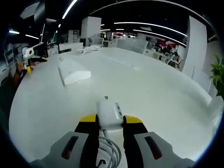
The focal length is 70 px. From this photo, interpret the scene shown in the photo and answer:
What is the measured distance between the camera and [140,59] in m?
0.553

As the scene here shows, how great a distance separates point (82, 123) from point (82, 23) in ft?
17.005

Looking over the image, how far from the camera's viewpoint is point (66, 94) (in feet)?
0.539

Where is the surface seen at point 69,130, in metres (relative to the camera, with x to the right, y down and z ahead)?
(-0.073, 0.081, 0.092)

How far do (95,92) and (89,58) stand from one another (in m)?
0.333

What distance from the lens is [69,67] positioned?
23.2 cm

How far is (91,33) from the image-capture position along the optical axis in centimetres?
349.0

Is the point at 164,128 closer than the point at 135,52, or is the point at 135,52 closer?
the point at 164,128

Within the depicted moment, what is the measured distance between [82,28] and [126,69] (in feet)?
16.061

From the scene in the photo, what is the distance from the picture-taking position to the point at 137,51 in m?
1.030

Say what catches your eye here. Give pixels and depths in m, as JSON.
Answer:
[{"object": "white charger", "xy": [109, 113], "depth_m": 0.098}]

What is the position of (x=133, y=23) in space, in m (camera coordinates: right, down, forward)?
(1.340, -3.849, 3.348)

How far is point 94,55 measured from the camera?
1.716 feet

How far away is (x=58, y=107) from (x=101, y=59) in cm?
36.2

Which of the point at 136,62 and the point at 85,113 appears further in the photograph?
the point at 136,62

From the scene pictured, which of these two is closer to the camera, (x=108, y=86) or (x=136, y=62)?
(x=108, y=86)

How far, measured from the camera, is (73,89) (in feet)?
0.601

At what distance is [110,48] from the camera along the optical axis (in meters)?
0.996
